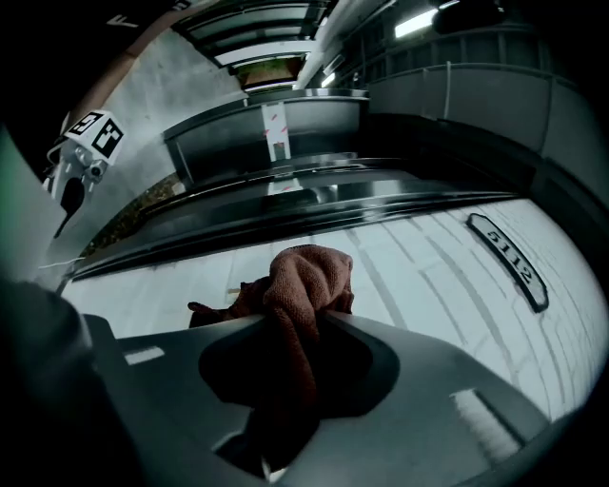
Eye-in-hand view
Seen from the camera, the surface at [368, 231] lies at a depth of 23cm.
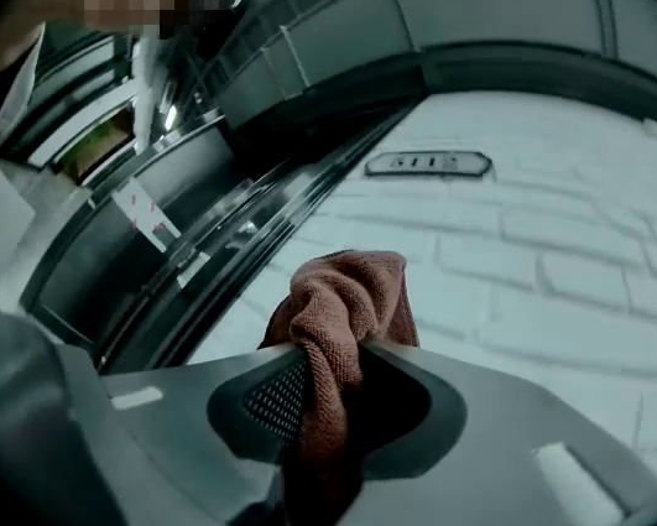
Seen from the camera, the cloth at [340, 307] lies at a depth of 11cm.
